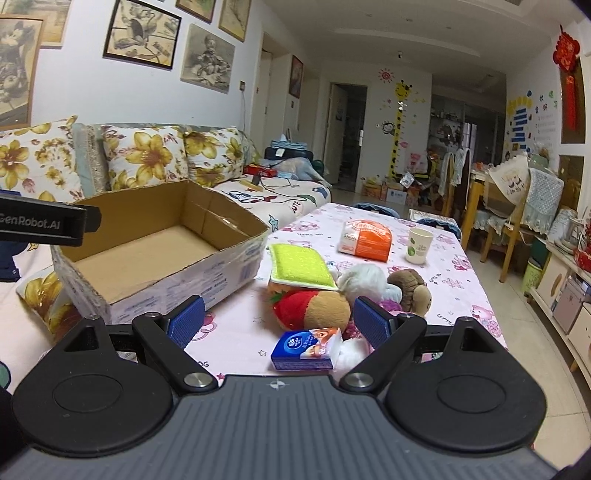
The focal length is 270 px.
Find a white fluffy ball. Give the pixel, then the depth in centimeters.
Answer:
(364, 280), 29.4 centimeters

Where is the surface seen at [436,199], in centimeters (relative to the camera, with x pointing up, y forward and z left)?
(47.3, 299.0, -190.9)

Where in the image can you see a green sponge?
(299, 266)

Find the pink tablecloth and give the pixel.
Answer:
(454, 280)

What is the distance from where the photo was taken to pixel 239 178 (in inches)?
67.49

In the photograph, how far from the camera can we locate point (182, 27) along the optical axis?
1.25 metres

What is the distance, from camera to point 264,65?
221.9cm

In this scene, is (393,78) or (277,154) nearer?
(277,154)

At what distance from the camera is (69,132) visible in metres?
0.78

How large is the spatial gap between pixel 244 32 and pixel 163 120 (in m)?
1.10

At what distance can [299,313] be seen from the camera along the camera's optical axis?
286 millimetres

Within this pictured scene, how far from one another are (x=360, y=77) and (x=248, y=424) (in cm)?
408.8

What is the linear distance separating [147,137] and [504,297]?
2112mm

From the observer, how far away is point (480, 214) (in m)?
1.59

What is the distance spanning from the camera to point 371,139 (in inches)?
137.13

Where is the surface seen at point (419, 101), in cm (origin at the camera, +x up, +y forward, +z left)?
(184.4, 300.9, -184.0)

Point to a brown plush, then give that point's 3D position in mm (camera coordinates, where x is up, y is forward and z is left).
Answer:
[412,291], at (-76, 346, -180)

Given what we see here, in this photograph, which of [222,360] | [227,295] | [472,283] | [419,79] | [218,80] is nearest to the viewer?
[222,360]

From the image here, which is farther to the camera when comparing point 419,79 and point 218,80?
point 419,79

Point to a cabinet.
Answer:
(561,295)

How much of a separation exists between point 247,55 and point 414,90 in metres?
2.42

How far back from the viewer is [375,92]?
324.3 centimetres

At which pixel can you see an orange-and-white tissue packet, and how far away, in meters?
[365,240], 0.536 meters
